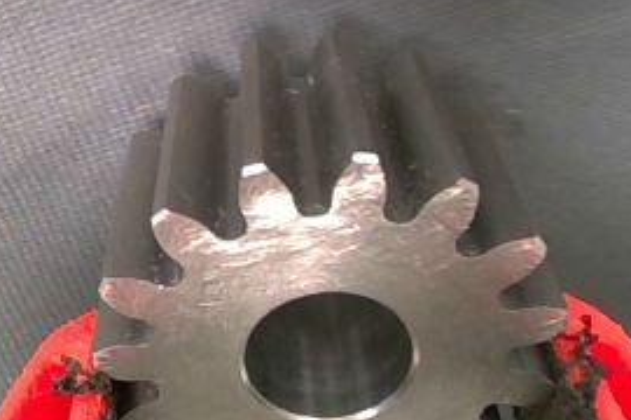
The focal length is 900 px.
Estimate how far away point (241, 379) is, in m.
0.08
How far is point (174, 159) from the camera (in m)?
0.08
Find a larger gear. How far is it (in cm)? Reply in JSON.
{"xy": [309, 325], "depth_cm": 8.7}
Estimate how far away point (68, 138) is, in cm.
10.3
